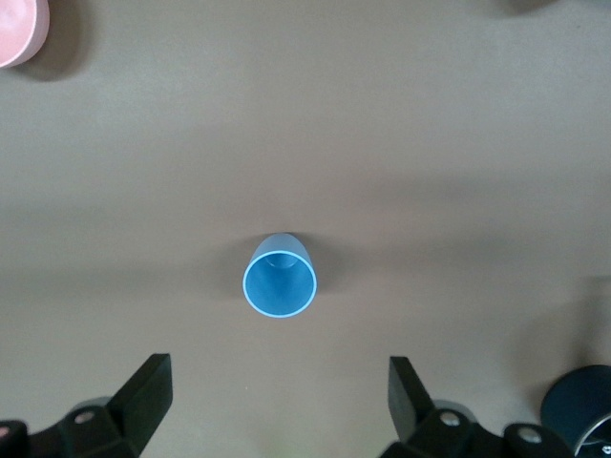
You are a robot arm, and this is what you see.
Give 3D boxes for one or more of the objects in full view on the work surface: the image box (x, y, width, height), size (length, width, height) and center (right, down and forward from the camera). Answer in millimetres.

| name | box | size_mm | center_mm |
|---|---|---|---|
| blue plastic cup | [242, 233, 75, 85] | [81, 78, 102] | [-28, 47, 450] |

